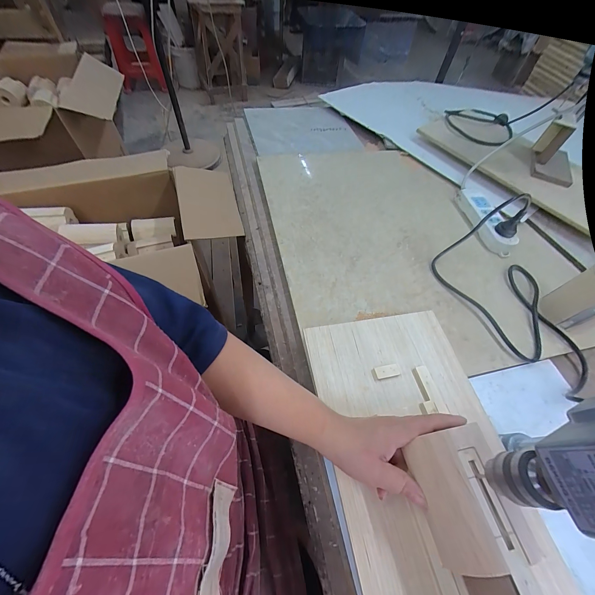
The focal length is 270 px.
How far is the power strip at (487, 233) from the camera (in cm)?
56.7
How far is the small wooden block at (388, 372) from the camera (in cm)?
36.2
